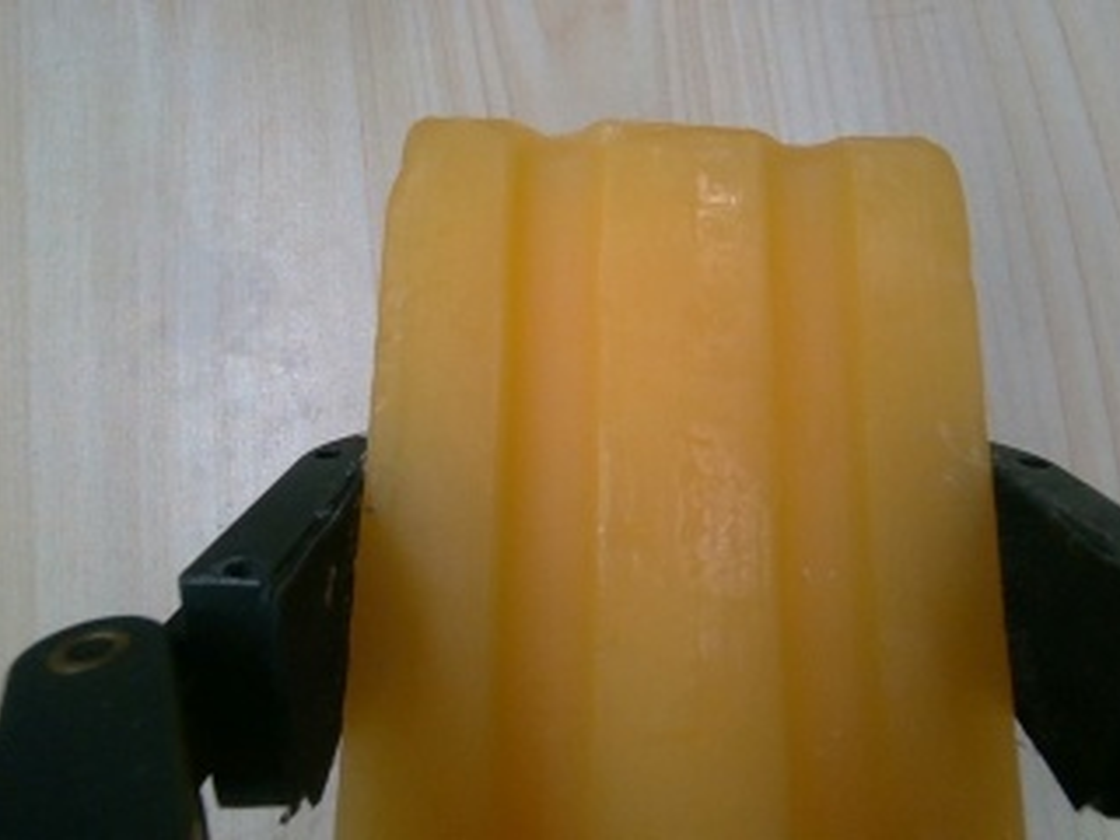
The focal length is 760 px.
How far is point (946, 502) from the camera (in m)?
0.078
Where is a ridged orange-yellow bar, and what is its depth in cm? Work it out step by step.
Position in the image: (677, 649)
Edges: (369, 479), (988, 479)
Size in the image = 988 - 369 = 619 px
True size ~ 6.5 cm
Depth = focal length * true size / size in the image = 760 * 6.5 / 619 = 8.0 cm
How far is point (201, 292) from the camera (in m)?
0.181
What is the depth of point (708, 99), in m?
0.189
